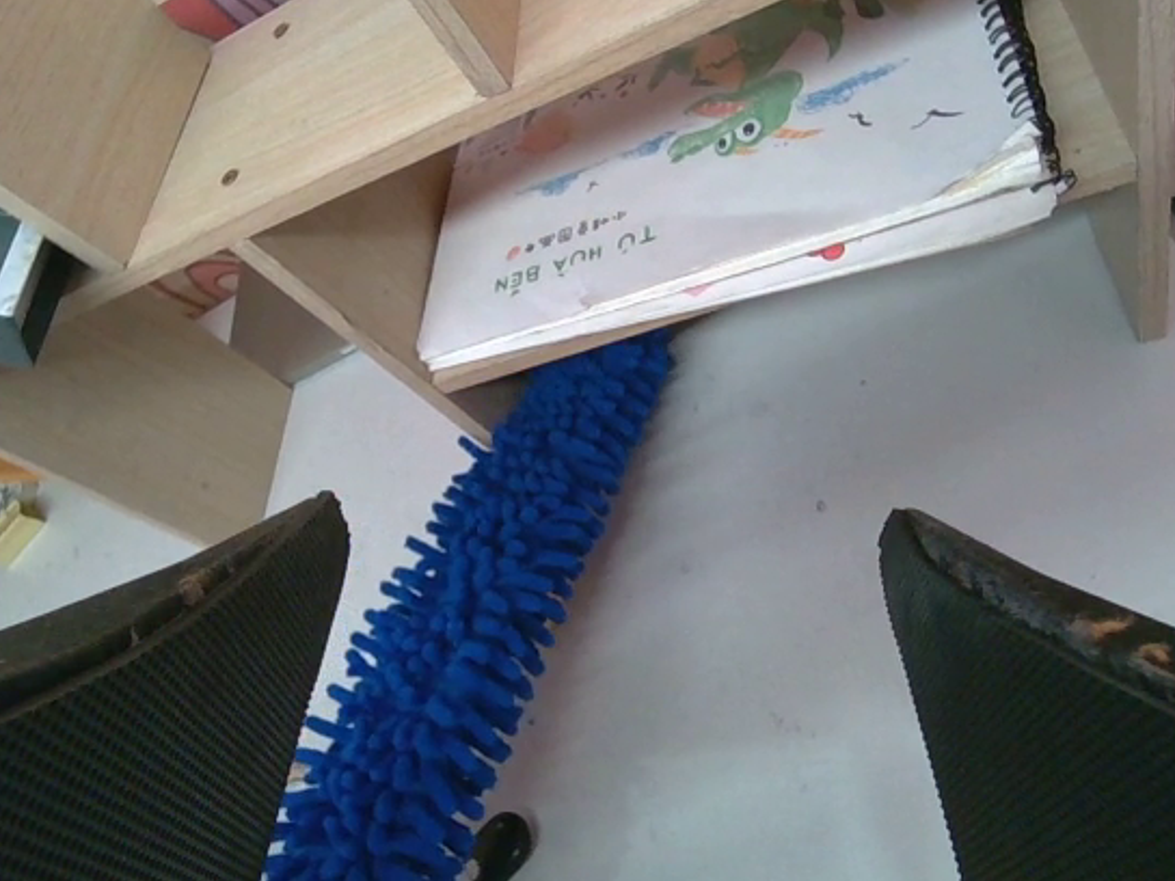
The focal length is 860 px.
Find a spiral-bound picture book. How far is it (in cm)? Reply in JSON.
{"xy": [733, 156], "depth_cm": 37.1}
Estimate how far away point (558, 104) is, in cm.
45.6
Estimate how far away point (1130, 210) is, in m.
0.331
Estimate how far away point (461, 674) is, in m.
0.358
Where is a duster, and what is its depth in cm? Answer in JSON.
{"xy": [497, 612], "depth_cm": 37.7}
